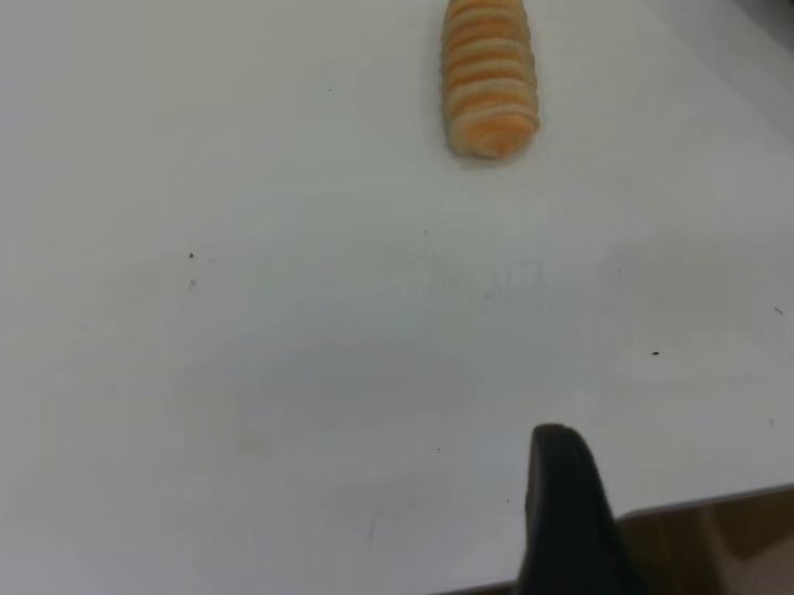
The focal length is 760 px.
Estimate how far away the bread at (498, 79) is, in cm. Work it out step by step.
True size ~ 6.4 cm
Endpoints: (443, 79), (535, 79)
Apparent size = 535 - 443 = 92 px
Depth = focal length * true size / apparent size = 760 * 6.4 / 92 = 52.9 cm
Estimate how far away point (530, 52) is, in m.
0.540
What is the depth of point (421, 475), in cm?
43.5
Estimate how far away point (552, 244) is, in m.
0.503
